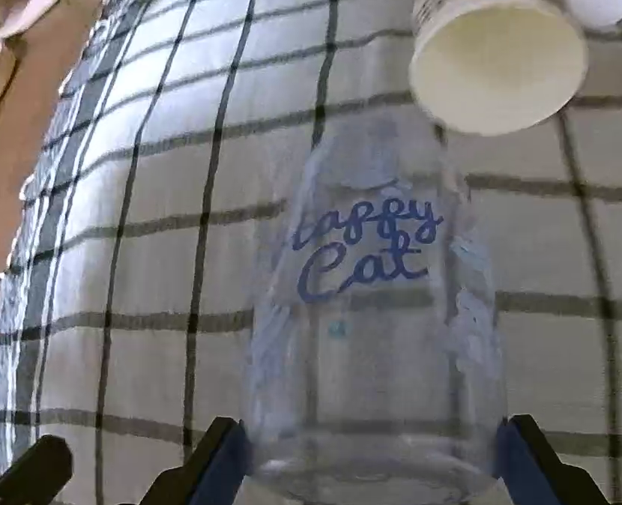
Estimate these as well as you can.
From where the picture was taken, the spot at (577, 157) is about 18 cm away.
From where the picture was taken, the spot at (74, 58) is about 39 cm away.
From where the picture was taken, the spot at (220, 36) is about 30 cm away.
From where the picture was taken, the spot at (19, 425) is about 24 cm away.
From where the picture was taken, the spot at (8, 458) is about 23 cm away.
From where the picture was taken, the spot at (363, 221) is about 12 cm away.
